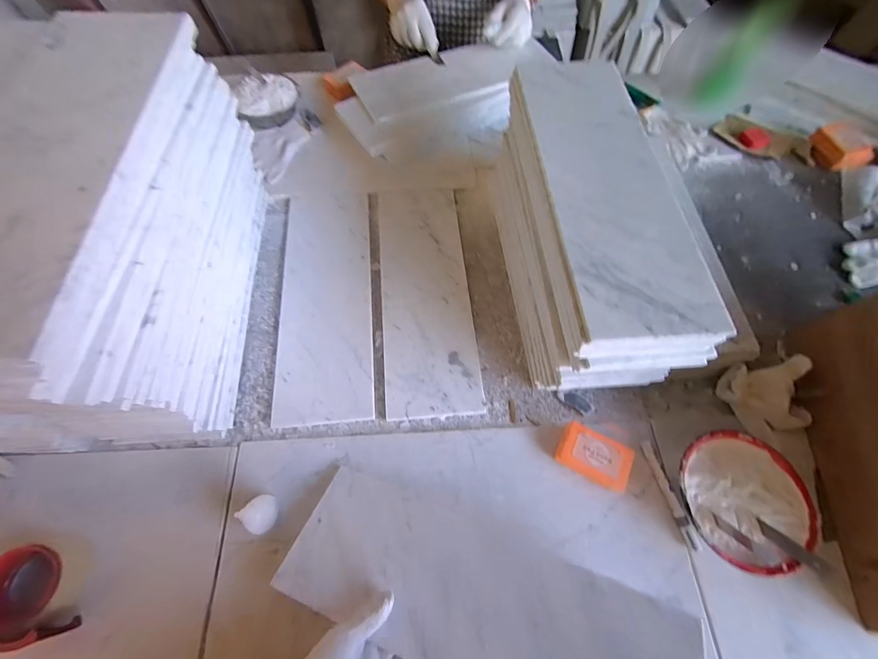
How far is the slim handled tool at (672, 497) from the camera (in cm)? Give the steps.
Edges: (642, 441), (697, 550)
Physical span across the line of sight ≈ 17.0 cm
Span in pixels = √((697 - 642)² + (550 - 441)²) = 122 px
Focal length ≈ 380 px
Depth = focal length × physical span / span in pixels = 380 × 17.0 / 122 = 53.0 cm
